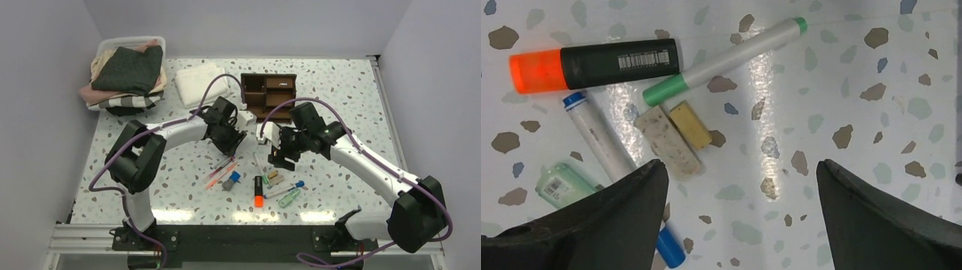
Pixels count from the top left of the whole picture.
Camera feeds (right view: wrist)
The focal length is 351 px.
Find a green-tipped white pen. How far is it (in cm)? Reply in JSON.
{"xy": [730, 61], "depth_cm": 24.4}
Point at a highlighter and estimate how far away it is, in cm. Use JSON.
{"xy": [594, 67], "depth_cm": 22.4}
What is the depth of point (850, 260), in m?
0.105
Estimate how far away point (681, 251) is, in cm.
26.2
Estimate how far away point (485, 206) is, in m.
0.247
